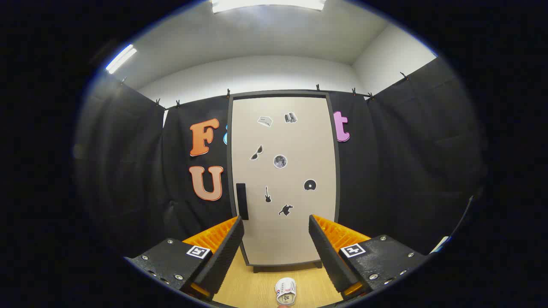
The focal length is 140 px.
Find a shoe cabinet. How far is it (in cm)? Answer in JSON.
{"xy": [283, 179], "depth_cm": 44.3}
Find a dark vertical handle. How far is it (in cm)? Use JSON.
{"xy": [242, 201], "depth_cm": 42.8}
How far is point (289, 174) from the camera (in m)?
0.44
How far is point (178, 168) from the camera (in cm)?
92.2
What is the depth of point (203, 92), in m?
1.23
